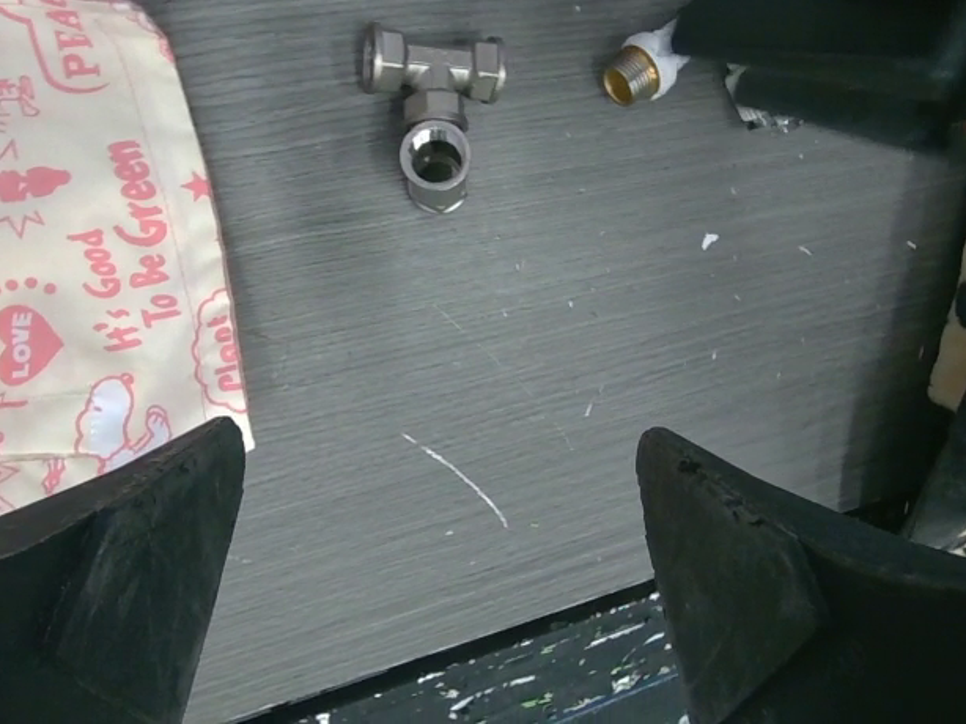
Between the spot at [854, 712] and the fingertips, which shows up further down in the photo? the spot at [854, 712]
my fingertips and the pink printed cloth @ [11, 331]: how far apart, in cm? 18.8 cm
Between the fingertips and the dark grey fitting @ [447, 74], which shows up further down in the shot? the fingertips
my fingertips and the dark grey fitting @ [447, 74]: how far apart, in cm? 16.6 cm
